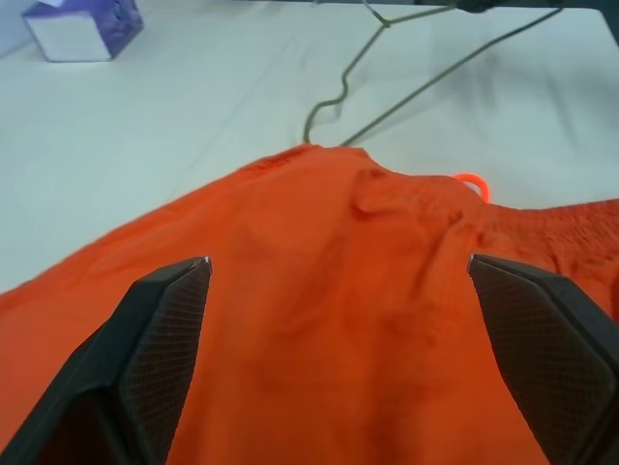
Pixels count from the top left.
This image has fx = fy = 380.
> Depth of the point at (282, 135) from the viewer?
35.5 centimeters
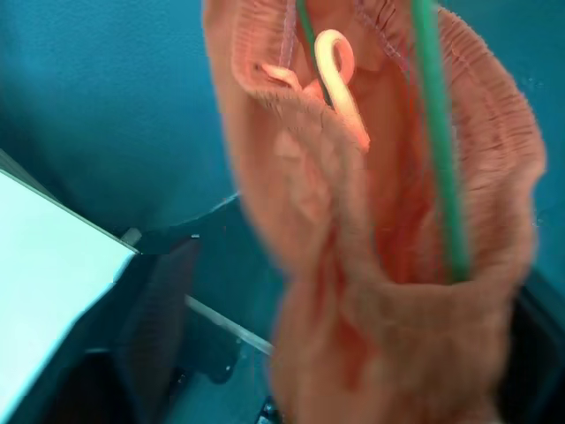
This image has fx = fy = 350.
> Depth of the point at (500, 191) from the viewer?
7.0 centimeters
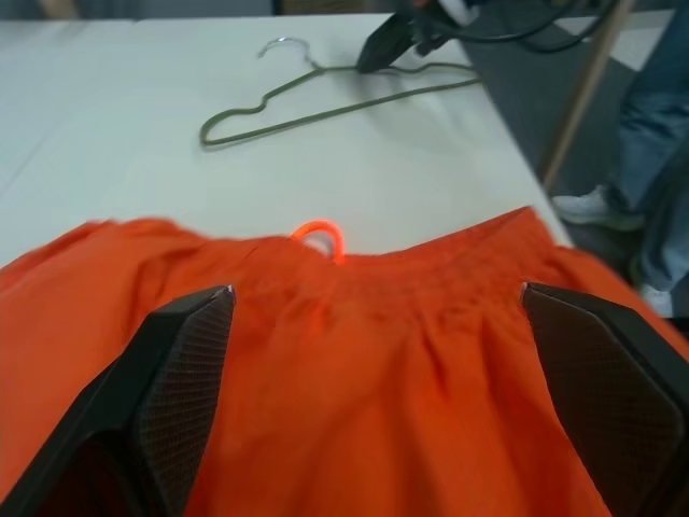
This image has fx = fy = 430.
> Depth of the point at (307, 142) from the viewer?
33.6 centimeters
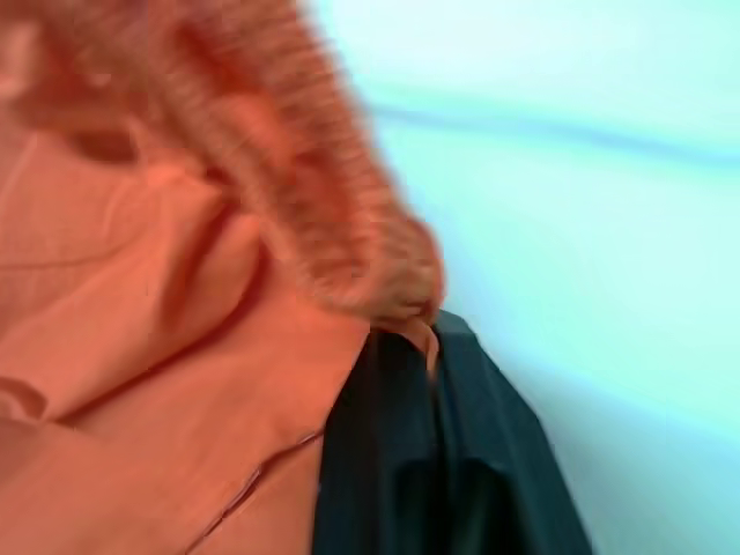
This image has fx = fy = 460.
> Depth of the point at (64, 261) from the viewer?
12.7 centimeters
